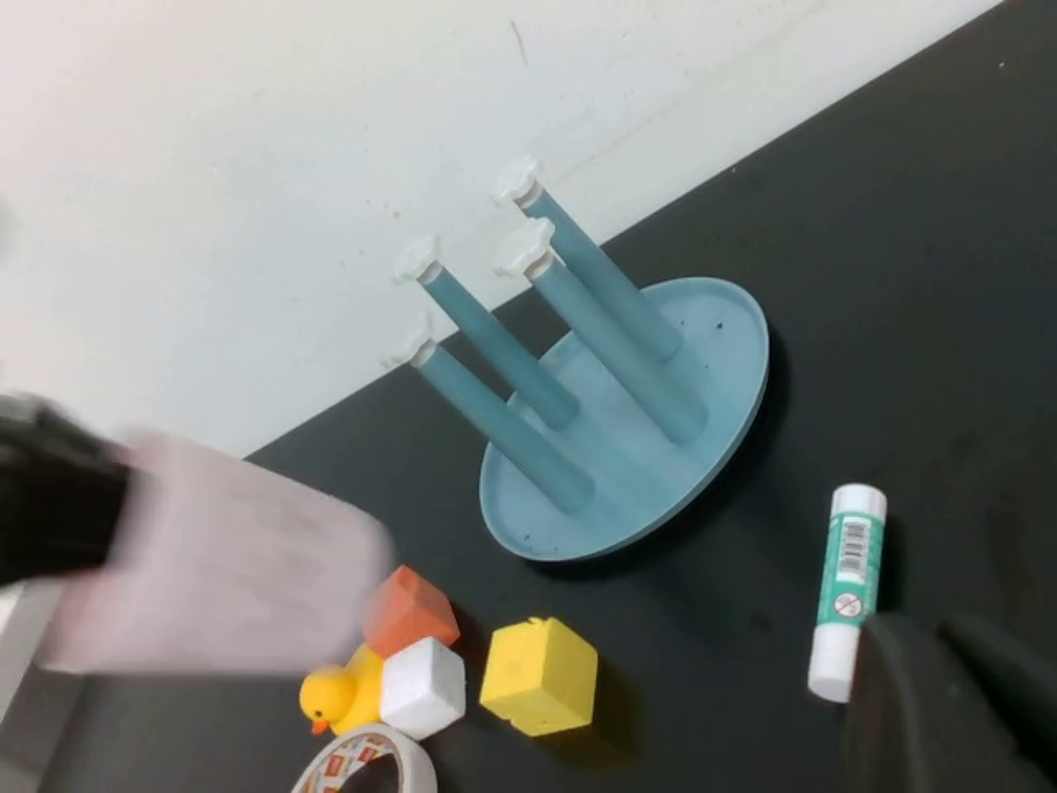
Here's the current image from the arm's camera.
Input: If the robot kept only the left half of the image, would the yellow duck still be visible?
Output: yes
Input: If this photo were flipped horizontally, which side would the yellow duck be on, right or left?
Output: right
